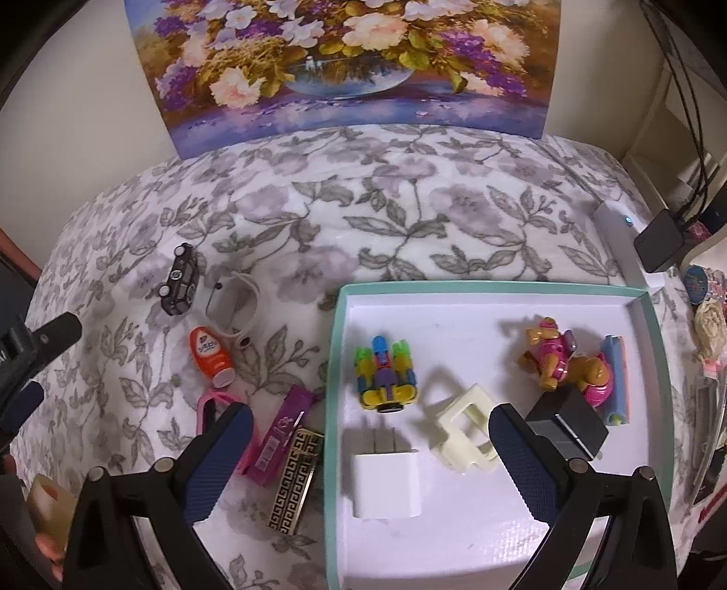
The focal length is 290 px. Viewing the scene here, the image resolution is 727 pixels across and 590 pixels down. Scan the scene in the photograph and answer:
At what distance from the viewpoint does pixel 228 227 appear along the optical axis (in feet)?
0.93

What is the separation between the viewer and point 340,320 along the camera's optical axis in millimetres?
191

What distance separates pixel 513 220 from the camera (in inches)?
9.88

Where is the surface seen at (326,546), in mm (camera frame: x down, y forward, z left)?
(152, 122, 24)

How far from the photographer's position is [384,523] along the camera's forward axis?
144 millimetres

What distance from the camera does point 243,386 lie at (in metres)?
0.20

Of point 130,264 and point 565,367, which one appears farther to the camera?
point 130,264

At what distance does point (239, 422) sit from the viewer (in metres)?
0.09

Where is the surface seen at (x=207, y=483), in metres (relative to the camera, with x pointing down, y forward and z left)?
(0.055, 0.062, 0.048)

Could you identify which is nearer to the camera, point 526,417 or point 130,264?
point 526,417

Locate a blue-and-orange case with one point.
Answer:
(616, 379)

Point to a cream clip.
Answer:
[465,428]

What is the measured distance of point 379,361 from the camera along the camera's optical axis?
16.3cm

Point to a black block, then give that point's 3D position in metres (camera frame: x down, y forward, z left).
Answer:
(569, 426), at (0.076, 0.124, -0.125)

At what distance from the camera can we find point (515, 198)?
26.5 cm

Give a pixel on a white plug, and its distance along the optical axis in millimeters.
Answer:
(387,481), 137 millimeters

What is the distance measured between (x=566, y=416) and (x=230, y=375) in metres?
0.24

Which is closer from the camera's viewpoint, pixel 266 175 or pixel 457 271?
pixel 457 271

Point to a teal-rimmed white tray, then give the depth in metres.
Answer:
[456, 287], 0.196 metres

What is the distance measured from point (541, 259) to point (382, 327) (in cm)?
16.5

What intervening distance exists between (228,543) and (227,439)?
0.17m

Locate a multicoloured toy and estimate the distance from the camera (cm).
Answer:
(384, 375), 15.7 cm

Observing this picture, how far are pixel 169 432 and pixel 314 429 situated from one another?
0.458 feet
